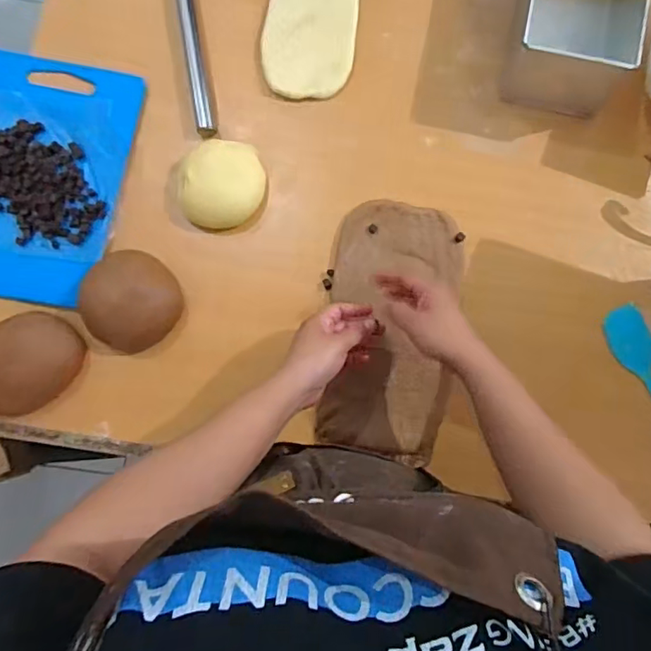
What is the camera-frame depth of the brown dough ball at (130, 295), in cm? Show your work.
Opposite edges: (77, 301), (185, 302)
True size across the line of sight ≈ 12.4 cm
Size in the image = sqrt((185 - 77)^2 + (302 - 301)^2) = 108 px
Focal length ≈ 540 px
Depth = focal length * true size / size in the image = 540 * 12.4 / 108 = 62.0 cm
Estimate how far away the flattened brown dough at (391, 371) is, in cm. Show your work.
Opposite edges: (401, 202), (371, 452)
True size across the line of sight ≈ 29.9 cm
Size in the image = sqrt((401 - 371)^2 + (452 - 202)^2) = 252 px
Depth = focal length * true size / size in the image = 540 * 29.9 / 252 = 64.1 cm
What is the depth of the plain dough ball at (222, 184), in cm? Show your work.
Opposite edges: (218, 138), (218, 231)
True size across the line of sight ≈ 11.1 cm
Size in the image = 231 - 138 = 93 px
Depth = focal length * true size / size in the image = 540 * 11.1 / 93 = 64.5 cm
